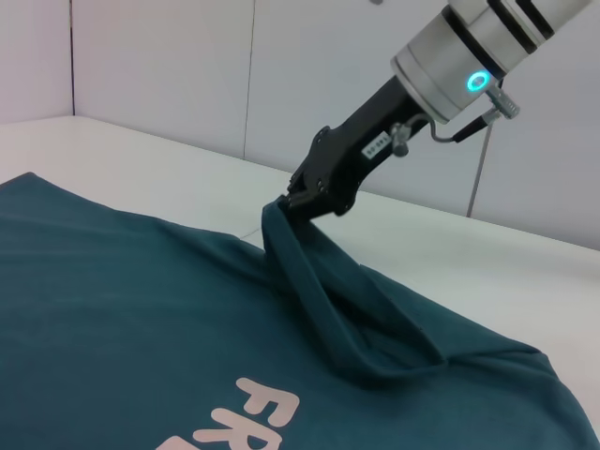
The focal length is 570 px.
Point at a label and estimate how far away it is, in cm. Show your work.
Position in the image: (382, 141)
Edges: (365, 156), (389, 135)
Size in pixels = √((389 - 365)² + (156 - 135)²) = 32 px
Actual size ≈ 2.5 cm
Distance = focal length · actual size / size in pixels = 570 · 2.5 / 32 = 44.5 cm
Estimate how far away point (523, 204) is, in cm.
78.5
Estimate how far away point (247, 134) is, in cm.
96.3
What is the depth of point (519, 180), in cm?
77.8
